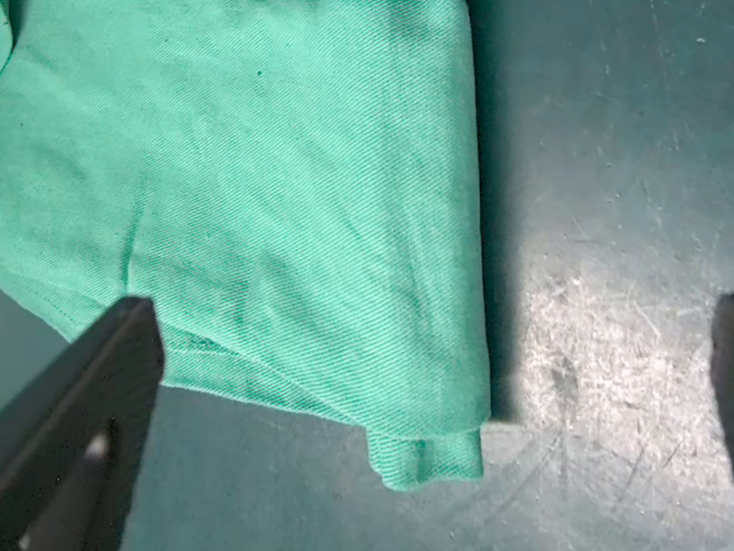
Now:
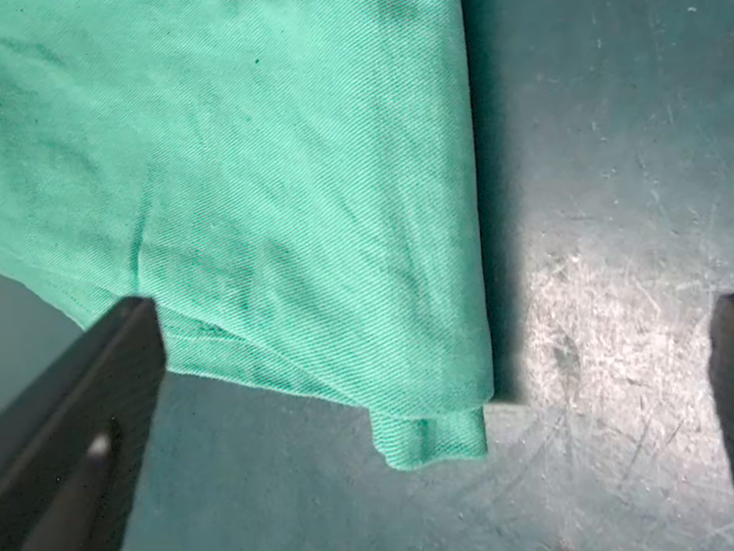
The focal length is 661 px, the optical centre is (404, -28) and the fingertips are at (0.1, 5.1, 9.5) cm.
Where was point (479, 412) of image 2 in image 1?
[476, 433]
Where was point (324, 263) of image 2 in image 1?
[324, 279]
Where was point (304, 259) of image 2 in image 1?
[302, 274]
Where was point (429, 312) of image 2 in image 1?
[431, 332]
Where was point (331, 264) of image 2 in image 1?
[331, 280]
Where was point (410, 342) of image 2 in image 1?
[411, 362]
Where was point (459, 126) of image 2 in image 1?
[465, 147]
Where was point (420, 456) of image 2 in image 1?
[417, 477]
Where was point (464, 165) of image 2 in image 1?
[469, 185]
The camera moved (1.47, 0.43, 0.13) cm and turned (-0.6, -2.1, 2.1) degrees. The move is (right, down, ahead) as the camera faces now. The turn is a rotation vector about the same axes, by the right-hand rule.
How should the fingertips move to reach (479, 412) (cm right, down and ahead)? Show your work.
Same point in image 1: (476, 433)
Lens distortion: small
Without the rotation = (476, 433) rotated by (0.6, 2.1, -2.1) degrees = (517, 422)
Disparity in x = 517 - 479 = 38 px
Pixels from centre = 517 - 404 = 113 px
Depth = (focal length · move right - pixels from centre · move ahead) / disparity = (661 · 1.47 - 113 · 0.13) / 38 = (971.67 - 14.69) / 38 = 956.98 / 38 = 25.2 cm
Right of the camera ≈ 2.9 cm
Down from the camera ≈ 15.7 cm
Offset = (right, down, depth) - fingertips = (2.9, 15.7, 25.2) - (0.1, 5.1, 9.5) = (2.8, 10.6, 15.7) cm
Between the fingers? no
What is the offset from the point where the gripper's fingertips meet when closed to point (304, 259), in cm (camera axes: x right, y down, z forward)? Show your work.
Same point in image 1: (302, 274)
Lens distortion: small
Without the rotation = (302, 274) rotated by (0.6, 2.1, -2.1) degrees = (338, 267)
Disparity in x = 338 - 304 = 34 px
Pixels from centre = 338 - 404 = -66 px
Depth = (focal length · move right - pixels from centre · move ahead) / disparity = (661 · 1.47 - (-66) · 0.13) / 34 = (971.67 - (-8.58)) / 34 = 980.25 / 34 = 28.8 cm
Right of the camera ≈ -4.4 cm
Down from the camera ≈ 11.7 cm
Offset = (right, down, depth) - fingertips = (-4.4, 11.7, 28.8) - (0.1, 5.1, 9.5) = (-4.5, 6.6, 19.3) cm
Between the fingers? no
